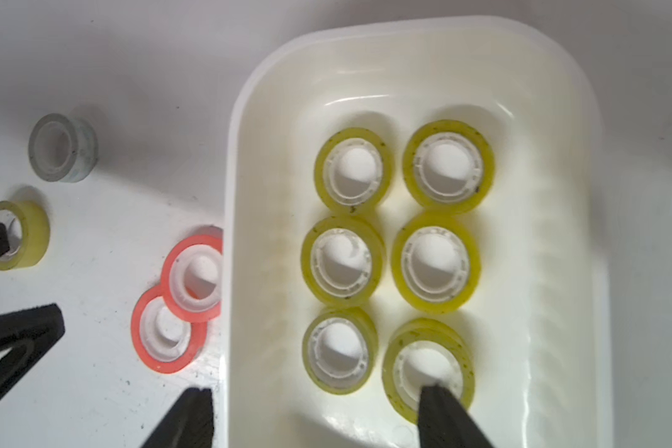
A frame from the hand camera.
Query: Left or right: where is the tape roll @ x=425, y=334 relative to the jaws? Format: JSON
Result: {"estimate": "right"}
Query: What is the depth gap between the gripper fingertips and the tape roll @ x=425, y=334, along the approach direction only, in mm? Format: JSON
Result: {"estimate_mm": 104}
